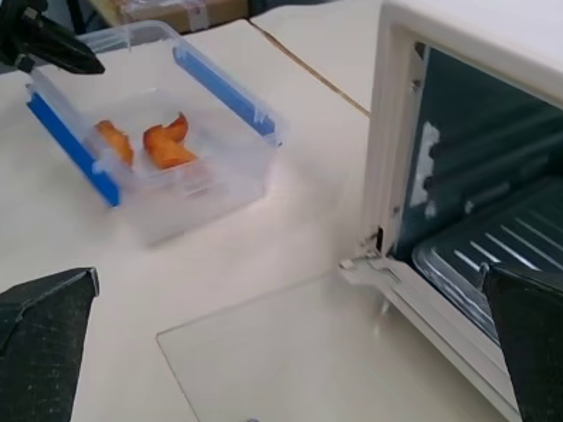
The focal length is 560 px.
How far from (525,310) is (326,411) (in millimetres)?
227

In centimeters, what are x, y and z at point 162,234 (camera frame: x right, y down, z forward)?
(-8.8, 1.7, 40.8)

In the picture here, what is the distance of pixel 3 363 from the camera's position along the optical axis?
6.5 centimetres

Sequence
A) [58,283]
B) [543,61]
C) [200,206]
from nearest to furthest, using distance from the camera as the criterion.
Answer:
[58,283] → [543,61] → [200,206]

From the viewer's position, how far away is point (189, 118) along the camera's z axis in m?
0.524

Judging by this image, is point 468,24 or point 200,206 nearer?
point 468,24

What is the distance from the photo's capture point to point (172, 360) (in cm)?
32.3

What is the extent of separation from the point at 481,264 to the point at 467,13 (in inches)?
5.95

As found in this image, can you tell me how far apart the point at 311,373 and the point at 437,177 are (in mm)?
134

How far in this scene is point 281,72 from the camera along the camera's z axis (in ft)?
2.011

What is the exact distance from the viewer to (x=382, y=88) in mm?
282

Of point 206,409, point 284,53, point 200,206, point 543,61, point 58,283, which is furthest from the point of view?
point 284,53

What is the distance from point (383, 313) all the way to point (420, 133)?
0.381 feet

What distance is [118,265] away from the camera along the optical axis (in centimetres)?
38.7

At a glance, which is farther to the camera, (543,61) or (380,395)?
(380,395)

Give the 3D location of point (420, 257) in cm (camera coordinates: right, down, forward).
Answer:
(8.3, 2.8, 33.7)

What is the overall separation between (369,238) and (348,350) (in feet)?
0.223

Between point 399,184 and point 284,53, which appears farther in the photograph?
point 284,53

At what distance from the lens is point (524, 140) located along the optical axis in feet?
1.180

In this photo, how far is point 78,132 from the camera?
1.375 ft

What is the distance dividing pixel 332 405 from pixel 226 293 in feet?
0.344

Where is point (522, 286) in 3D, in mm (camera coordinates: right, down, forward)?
(39, 12, 91)

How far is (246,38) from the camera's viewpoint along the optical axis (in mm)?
690
